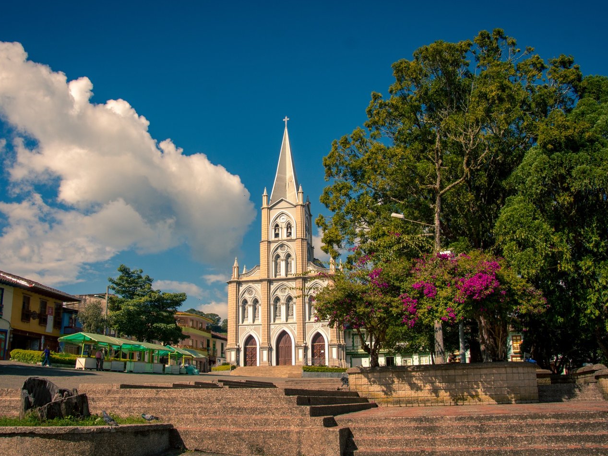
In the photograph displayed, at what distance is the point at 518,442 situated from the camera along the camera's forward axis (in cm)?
672

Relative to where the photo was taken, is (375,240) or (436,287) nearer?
(436,287)

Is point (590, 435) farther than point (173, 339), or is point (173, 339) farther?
point (173, 339)

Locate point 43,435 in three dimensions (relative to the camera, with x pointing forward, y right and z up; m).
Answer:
(5.70, -2.84, -2.26)

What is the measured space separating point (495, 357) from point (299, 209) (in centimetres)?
3910

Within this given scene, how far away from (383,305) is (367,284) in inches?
40.3

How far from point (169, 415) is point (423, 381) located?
6.10 meters

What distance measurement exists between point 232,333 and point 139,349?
22.4 meters

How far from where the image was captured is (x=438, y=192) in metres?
15.5

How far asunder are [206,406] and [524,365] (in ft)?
23.8

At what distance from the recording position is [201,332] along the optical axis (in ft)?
221

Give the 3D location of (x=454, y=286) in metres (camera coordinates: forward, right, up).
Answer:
(11.17, 3.18, -1.24)

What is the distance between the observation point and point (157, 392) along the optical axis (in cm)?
915

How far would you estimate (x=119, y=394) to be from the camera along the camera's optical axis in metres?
9.08

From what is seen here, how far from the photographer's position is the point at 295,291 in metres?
51.0

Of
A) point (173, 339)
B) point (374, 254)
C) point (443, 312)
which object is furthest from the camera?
point (173, 339)

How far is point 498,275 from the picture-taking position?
1193cm

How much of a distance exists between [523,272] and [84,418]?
1134 cm

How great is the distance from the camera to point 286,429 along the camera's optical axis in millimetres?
6826

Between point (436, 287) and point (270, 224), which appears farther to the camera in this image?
point (270, 224)

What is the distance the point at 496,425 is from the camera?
7.12 m

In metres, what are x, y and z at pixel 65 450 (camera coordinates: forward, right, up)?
(5.73, -2.61, -2.44)

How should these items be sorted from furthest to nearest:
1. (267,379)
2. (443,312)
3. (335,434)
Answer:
(267,379) → (443,312) → (335,434)
